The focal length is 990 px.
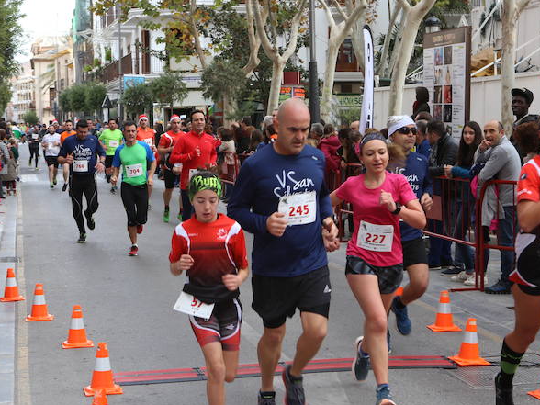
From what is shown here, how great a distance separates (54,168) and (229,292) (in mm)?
23445

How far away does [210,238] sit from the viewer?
5721mm

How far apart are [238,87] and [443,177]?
2482 cm

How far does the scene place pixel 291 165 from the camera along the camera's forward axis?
5948 mm

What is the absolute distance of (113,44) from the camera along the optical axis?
243 ft

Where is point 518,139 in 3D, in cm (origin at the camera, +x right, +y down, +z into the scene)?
(167, -43, 667)

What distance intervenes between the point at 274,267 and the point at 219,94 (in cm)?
3120

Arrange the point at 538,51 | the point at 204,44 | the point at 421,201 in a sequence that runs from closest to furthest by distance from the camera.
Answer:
the point at 421,201 < the point at 538,51 < the point at 204,44

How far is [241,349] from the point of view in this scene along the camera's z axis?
8.20 m

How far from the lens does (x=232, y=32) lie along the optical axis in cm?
4507

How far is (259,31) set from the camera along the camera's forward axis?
94.2 ft

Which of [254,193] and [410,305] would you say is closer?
[254,193]

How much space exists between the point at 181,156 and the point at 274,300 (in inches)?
395

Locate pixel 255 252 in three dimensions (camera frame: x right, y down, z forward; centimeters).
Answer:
(-9, 30, 607)

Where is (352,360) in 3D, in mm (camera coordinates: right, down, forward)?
(645, 1240, 7772)

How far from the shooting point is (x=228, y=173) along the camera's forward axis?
2189cm

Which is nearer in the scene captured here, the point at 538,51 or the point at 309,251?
the point at 309,251

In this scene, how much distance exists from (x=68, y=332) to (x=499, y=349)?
12.3ft

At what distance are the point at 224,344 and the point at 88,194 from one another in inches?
401

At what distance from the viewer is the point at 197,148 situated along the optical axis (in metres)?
15.8

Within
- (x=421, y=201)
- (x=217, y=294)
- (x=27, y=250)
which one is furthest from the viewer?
(x=27, y=250)

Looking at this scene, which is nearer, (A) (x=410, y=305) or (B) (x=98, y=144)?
(A) (x=410, y=305)

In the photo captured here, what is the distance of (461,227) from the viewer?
11.8 metres
